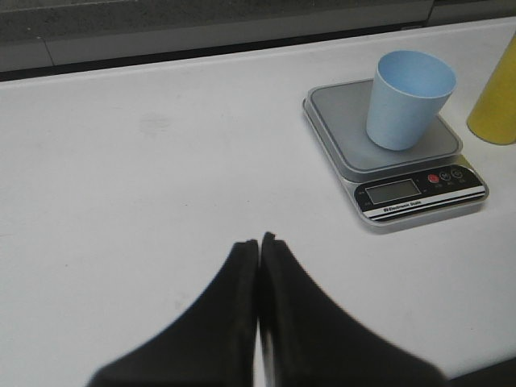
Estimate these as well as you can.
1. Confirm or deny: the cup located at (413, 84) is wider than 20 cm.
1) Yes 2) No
2
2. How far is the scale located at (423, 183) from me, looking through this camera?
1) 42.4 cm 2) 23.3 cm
1
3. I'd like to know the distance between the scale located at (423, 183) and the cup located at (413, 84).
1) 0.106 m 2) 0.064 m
1
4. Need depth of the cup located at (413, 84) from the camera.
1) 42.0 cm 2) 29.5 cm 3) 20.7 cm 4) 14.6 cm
1
